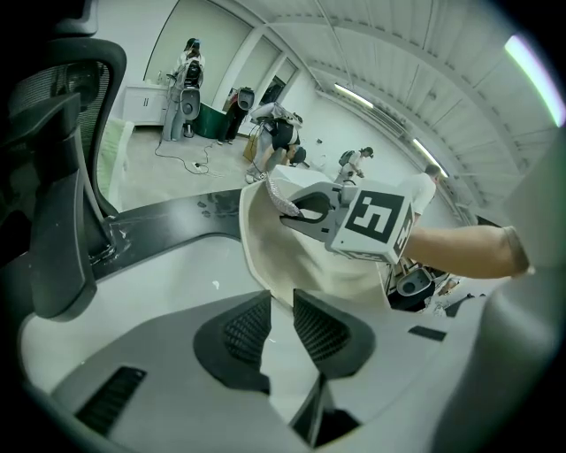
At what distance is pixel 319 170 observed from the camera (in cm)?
418.6

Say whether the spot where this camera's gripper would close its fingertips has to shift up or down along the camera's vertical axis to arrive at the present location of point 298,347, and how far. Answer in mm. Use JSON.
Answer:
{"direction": "down", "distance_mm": 137}

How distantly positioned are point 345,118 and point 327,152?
131.1 cm

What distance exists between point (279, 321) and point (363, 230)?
0.589ft

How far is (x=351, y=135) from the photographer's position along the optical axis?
3.489m

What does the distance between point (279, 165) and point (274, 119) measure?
2.326 ft

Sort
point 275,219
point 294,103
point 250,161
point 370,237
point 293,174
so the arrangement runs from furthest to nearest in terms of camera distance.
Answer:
point 294,103 → point 250,161 → point 293,174 → point 275,219 → point 370,237

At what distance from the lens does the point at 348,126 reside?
3.427 meters

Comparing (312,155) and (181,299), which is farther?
(312,155)

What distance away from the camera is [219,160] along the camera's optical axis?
182.8 centimetres

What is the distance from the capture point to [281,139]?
149.5 centimetres

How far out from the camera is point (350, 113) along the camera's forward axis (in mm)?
3231

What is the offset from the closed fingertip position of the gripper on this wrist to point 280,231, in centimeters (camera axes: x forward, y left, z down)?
(13.7, 0.9, -4.2)

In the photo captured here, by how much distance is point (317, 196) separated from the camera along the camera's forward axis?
214 mm

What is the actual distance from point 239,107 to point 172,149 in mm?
1407

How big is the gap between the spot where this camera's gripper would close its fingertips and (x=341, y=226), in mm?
90

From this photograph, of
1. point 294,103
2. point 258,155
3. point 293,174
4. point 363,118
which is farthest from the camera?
point 294,103

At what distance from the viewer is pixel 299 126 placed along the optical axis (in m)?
1.454

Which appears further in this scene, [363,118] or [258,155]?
[363,118]

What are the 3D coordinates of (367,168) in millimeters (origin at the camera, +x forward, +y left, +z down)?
(3565, -2694, -1771)

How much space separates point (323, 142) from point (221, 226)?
4957mm

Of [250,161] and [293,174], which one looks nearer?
[293,174]

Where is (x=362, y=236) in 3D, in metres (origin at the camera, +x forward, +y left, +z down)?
(0.126, -0.084, 0.012)

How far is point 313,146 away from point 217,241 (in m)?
5.032

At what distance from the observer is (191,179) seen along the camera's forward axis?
4.296ft

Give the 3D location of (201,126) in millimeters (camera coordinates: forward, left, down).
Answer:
(1934, 1499, -1859)

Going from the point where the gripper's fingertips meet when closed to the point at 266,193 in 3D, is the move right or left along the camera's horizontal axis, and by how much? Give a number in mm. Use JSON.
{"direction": "left", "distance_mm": 34}
